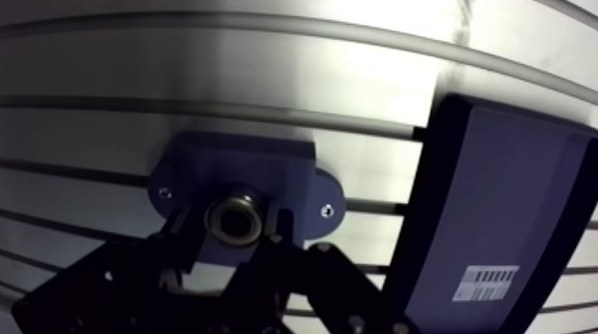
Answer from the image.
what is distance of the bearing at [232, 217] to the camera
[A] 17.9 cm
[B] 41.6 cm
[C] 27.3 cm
[A] 17.9 cm

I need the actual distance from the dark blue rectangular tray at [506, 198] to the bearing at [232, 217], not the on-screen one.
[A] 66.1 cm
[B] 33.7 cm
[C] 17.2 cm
[C] 17.2 cm

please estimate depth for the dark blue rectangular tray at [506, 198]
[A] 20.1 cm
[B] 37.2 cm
[A] 20.1 cm

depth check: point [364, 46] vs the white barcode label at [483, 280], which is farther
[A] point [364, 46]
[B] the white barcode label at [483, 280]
[B] the white barcode label at [483, 280]

